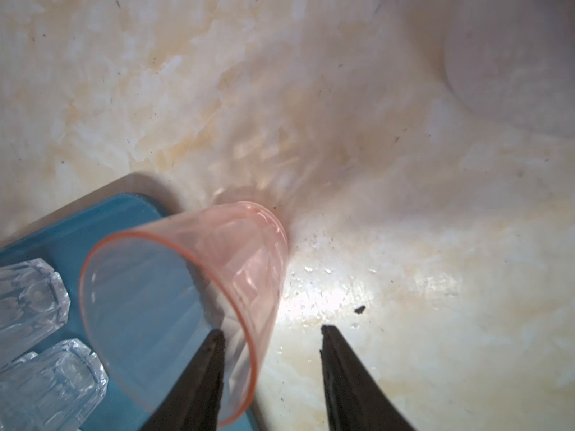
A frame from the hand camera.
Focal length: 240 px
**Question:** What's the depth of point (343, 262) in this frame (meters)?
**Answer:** About 0.141 m

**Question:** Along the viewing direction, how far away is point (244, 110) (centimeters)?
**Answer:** About 13.5 cm

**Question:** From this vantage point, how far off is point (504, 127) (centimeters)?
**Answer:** About 11.0 cm

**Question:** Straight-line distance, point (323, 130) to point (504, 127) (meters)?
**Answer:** About 0.076 m

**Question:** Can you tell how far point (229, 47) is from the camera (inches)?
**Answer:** About 5.1 in

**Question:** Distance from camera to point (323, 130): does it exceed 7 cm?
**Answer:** Yes

